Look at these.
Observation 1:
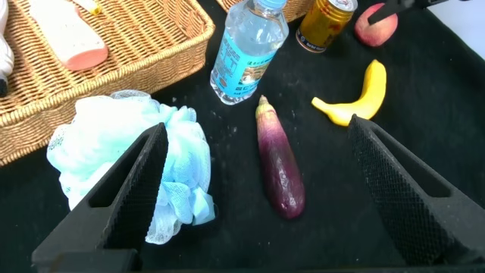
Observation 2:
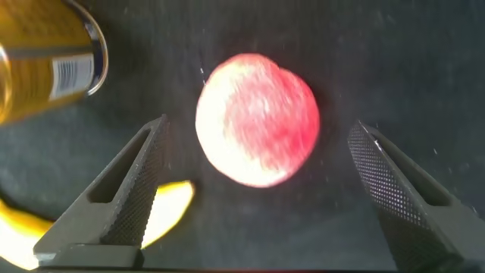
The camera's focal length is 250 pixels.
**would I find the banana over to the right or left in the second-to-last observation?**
Right

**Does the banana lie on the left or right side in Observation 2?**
Left

